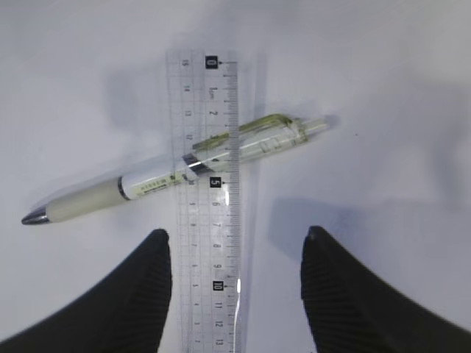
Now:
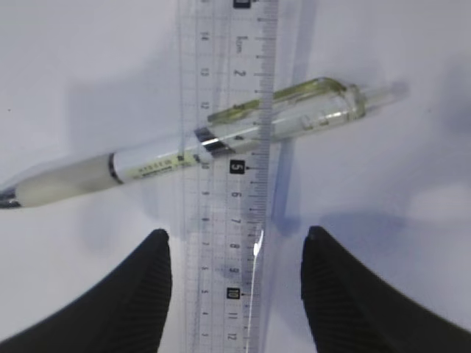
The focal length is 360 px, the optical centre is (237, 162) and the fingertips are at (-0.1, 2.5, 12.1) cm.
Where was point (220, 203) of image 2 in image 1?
[204, 211]
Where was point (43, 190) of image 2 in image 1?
[68, 207]
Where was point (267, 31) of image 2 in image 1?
[230, 84]
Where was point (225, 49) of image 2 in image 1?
[202, 97]
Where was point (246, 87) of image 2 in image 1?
[219, 122]
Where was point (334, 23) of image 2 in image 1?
[281, 75]
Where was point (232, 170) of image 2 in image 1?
[211, 185]
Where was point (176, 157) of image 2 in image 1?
[170, 177]
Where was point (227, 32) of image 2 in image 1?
[202, 85]
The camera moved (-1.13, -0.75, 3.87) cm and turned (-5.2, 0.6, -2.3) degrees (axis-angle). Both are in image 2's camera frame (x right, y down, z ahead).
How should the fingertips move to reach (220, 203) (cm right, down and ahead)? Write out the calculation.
Same point in image 1: (204, 211)
Lens distortion: small
Corrected for the turn = (204, 211) rotated by (5.2, -0.6, 2.3) degrees = (199, 177)
Parallax in y = 177 - 203 = -26 px
Pixels from centre = 177 - 162 = 15 px
Depth = (focal length * move down - pixels from centre * move ahead) / parallax = (360 * (-0.75) - 15 * 3.87) / (-26) = (-270 - 58.05) / (-26) = -328.05 / (-26) = 12.6 cm
Right of the camera = (x - centre x) * depth / focal length = (220 - 237) * 12.6 / 360 = -0.6 cm
Down from the camera = (y - centre y) * depth / focal length = (203 - 162) * 12.6 / 360 = 1.4 cm
From the fingertips = (right, down, depth) - fingertips = (-0.6, 1.4, 12.6) - (-0.1, 2.5, 12.1) = (-0.5, -1.1, 0.5) cm
If I closed now, would that point be between the fingertips? maybe
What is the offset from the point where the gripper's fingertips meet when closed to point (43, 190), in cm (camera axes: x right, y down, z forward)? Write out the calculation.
Same point in image 1: (68, 207)
Lens distortion: small
Corrected for the turn = (68, 207) rotated by (5.2, -0.6, 2.3) degrees = (63, 167)
Parallax in y = 167 - 190 = -23 px
Pixels from centre = 167 - 162 = 5 px
Depth = (focal length * move down - pixels from centre * move ahead) / parallax = (360 * (-0.75) - 5 * 3.87) / (-23) = (-270 - 19.35) / (-23) = -289.35 / (-23) = 12.6 cm
Right of the camera = (x - centre x) * depth / focal length = (43 - 237) * 12.6 / 360 = -6.8 cm
Down from the camera = (y - centre y) * depth / focal length = (190 - 162) * 12.6 / 360 = 1.0 cm
From the fingertips = (right, down, depth) - fingertips = (-6.8, 1.0, 12.6) - (-0.1, 2.5, 12.1) = (-6.7, -1.5, 0.5) cm
If I closed now, would that point be between the fingertips? no
